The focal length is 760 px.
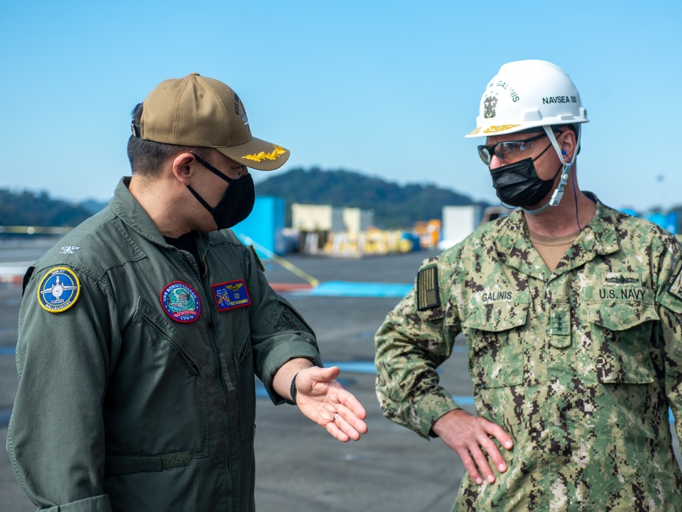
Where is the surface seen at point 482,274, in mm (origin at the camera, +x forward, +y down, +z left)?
(2638, 64, -490)

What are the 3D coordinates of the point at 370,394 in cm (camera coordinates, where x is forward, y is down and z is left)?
(739, 135, -29)

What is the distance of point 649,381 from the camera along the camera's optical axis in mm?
2346

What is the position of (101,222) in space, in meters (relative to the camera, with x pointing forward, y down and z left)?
(2.11, -0.09, 0.66)

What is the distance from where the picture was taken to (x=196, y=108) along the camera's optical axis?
214 centimetres

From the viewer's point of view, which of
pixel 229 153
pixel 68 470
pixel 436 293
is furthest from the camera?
pixel 436 293

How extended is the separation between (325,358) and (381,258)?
26.1 m

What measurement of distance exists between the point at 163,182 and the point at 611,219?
1470 mm

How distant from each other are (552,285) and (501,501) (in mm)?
709

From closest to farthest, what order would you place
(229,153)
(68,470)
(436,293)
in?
(68,470) < (229,153) < (436,293)

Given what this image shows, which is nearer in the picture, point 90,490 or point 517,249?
point 90,490

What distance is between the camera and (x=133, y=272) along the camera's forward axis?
204 cm

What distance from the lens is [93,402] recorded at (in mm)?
1848

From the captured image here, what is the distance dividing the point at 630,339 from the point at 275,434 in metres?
4.23

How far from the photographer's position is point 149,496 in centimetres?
198

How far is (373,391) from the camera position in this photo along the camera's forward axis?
24.5 feet

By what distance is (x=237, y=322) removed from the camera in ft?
7.65

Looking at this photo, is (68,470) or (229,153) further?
(229,153)

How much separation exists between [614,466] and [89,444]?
4.99 ft

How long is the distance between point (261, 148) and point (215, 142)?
175 millimetres

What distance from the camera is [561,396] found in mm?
2367

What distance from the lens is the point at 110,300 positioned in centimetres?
195

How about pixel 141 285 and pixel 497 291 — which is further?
pixel 497 291
